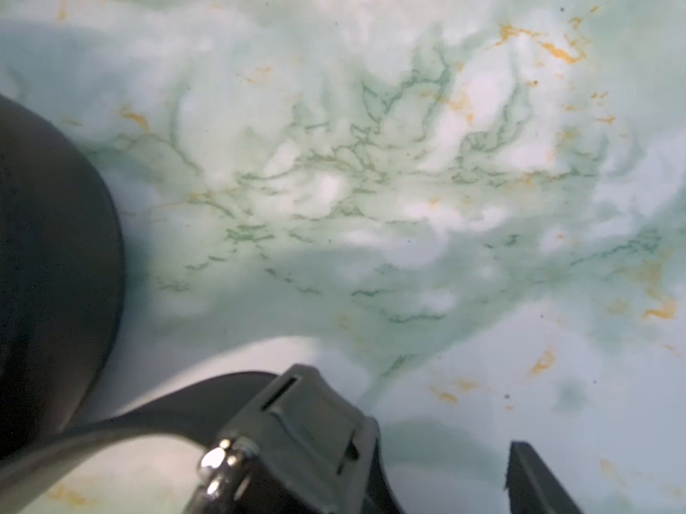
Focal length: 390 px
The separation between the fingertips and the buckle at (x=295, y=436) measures 0.04 m.
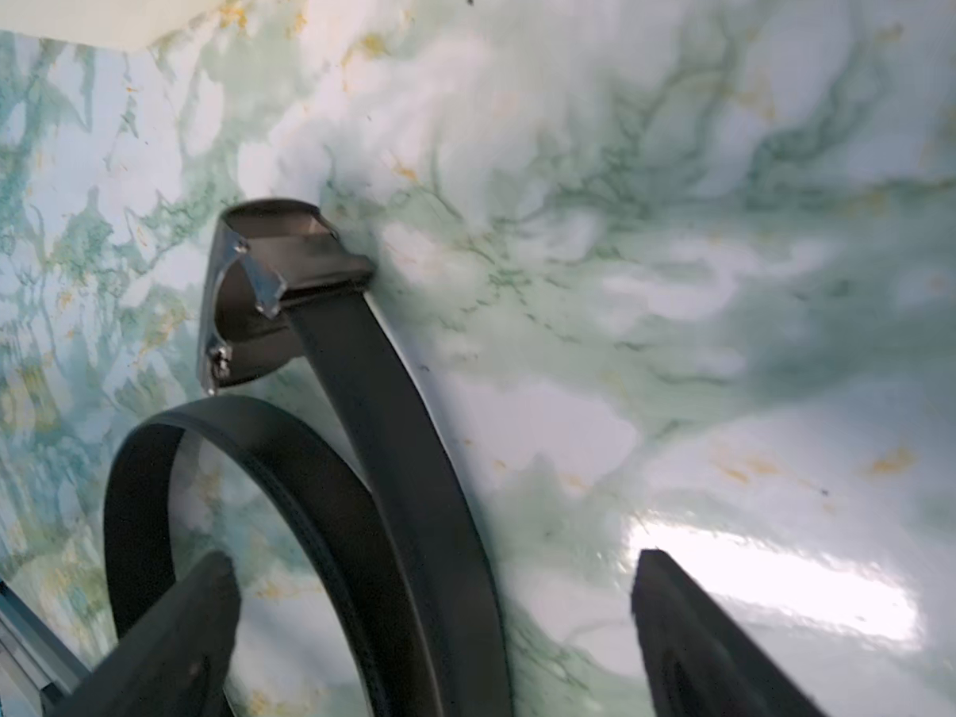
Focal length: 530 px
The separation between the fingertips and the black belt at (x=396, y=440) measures 0.07 m.
